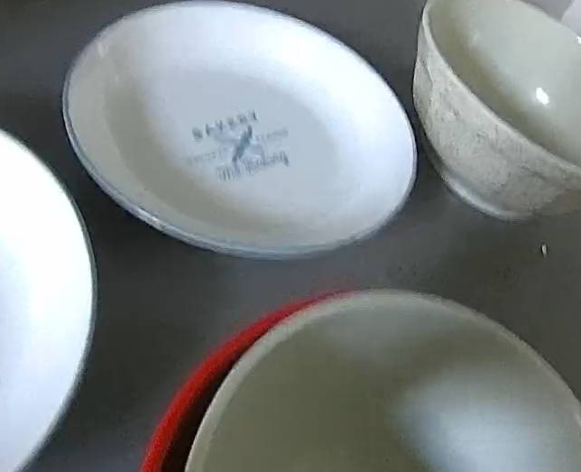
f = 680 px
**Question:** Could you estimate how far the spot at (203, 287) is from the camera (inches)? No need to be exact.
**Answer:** Somewhere near 12 inches.

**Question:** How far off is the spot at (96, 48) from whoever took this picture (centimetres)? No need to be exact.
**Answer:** Looks like 32 centimetres.

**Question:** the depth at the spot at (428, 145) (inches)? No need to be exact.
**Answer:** Close to 15 inches.

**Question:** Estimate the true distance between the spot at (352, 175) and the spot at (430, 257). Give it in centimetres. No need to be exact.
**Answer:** 6 centimetres or so.

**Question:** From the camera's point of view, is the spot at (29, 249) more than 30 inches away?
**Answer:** No.

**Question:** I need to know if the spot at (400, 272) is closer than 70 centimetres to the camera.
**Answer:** Yes.

